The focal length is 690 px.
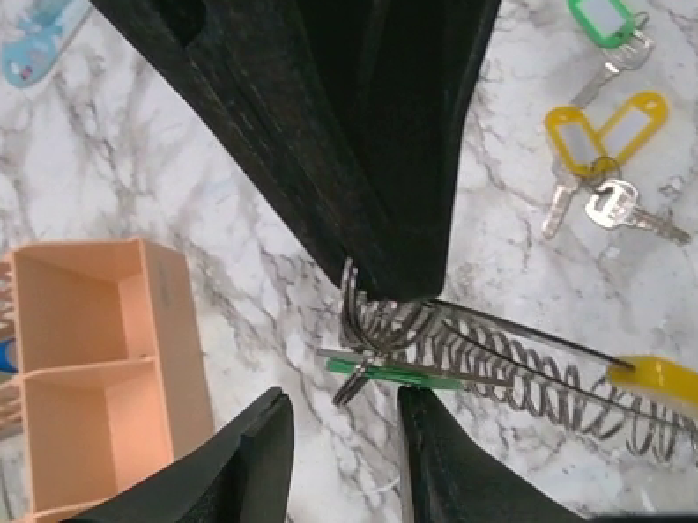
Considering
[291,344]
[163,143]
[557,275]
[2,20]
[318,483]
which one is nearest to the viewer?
[557,275]

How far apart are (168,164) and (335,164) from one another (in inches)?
17.70

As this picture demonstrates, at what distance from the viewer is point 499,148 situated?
39.7cm

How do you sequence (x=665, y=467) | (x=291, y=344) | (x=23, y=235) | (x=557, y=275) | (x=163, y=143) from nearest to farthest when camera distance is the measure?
(x=665, y=467)
(x=557, y=275)
(x=291, y=344)
(x=163, y=143)
(x=23, y=235)

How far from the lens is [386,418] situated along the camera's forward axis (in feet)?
1.27

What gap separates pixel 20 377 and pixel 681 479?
0.36 metres

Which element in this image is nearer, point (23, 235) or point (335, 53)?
point (335, 53)

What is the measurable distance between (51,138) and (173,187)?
15.0 cm

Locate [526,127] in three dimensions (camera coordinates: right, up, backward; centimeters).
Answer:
(10.0, 7.5, -39.2)

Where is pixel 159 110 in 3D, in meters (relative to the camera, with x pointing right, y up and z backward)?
(-0.142, 0.113, -0.535)

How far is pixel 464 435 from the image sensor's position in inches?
4.32

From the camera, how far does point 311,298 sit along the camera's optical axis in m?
0.43

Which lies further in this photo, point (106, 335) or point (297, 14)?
point (106, 335)

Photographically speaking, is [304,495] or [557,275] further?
[304,495]

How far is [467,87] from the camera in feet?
0.35

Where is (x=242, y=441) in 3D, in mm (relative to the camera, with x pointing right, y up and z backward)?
(-16, -28, -106)

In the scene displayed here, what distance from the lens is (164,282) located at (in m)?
0.46

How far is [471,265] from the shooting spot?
15.21 inches

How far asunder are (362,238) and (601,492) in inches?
11.05

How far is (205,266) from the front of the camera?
477mm

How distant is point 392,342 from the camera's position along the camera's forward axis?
0.12 m

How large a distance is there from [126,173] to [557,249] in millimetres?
332

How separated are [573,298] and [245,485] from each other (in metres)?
0.29
